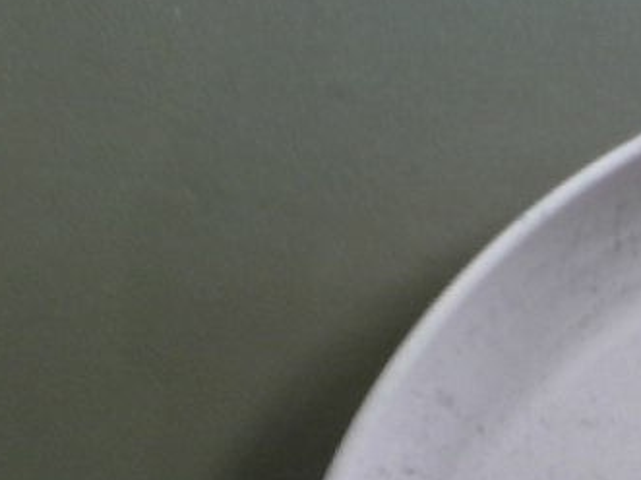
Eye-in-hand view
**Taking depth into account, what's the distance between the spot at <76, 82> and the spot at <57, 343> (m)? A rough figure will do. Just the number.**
0.05

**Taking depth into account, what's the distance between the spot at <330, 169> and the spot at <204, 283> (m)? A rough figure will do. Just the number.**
0.03

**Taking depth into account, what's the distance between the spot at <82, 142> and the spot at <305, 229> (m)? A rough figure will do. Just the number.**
0.04

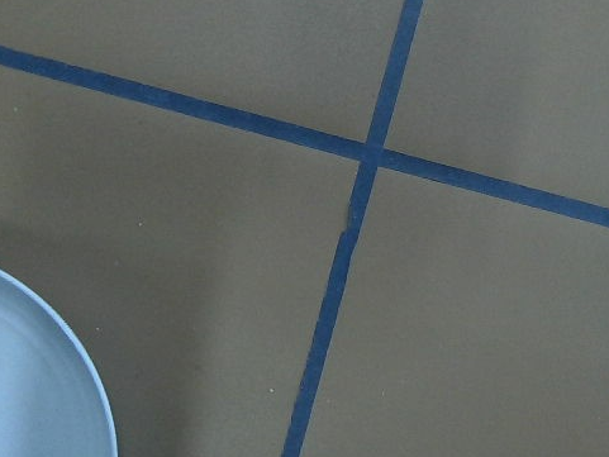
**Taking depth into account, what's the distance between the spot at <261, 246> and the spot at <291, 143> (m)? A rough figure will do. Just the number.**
0.06

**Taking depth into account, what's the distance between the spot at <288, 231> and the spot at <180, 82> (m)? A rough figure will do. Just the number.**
0.10

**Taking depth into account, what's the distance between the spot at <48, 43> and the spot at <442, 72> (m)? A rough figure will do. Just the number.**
0.21

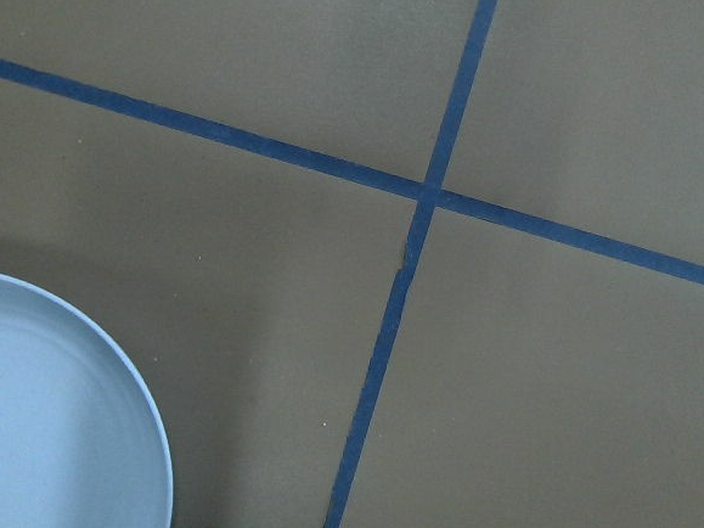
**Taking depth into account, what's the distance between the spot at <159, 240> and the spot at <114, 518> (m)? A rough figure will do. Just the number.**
0.15

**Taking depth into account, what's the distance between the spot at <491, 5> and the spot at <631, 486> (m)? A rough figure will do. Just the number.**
0.29

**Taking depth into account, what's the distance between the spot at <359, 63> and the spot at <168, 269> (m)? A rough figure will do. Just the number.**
0.15

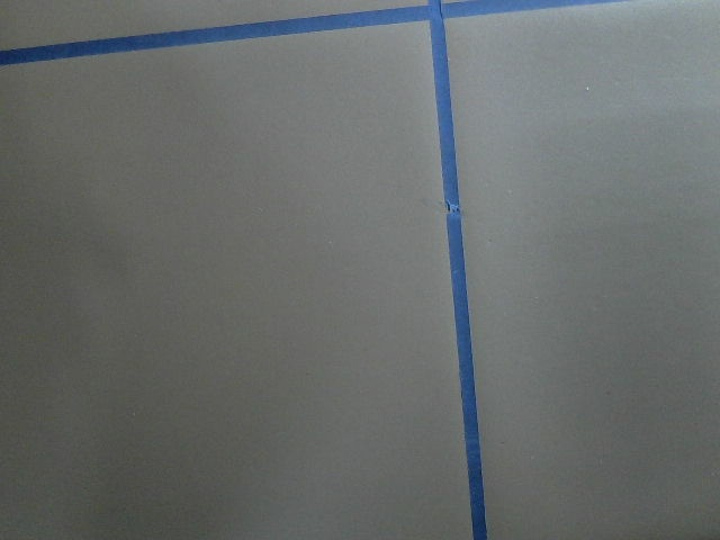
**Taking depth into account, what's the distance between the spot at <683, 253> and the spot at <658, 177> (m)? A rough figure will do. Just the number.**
0.06

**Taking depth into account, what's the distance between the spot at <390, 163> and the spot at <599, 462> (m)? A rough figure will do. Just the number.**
0.26

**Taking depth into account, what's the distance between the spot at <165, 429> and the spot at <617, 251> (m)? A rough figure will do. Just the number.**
0.34

